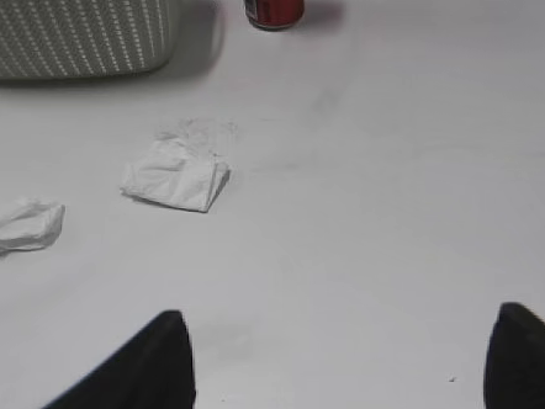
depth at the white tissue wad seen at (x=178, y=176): 424 mm
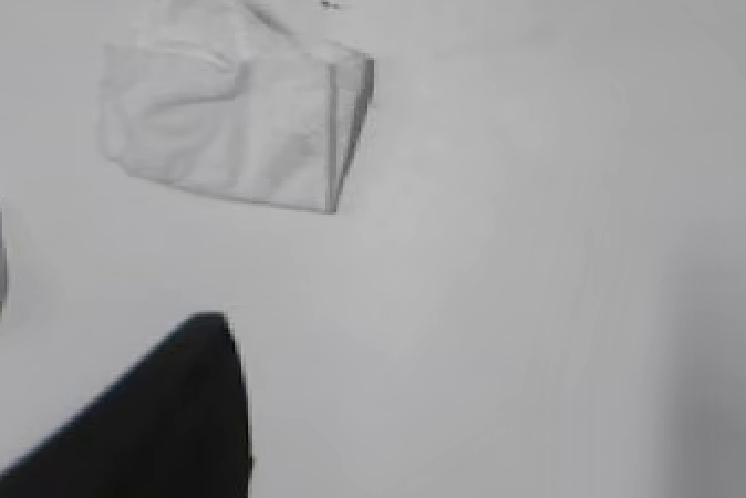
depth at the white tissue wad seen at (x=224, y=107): 288 mm
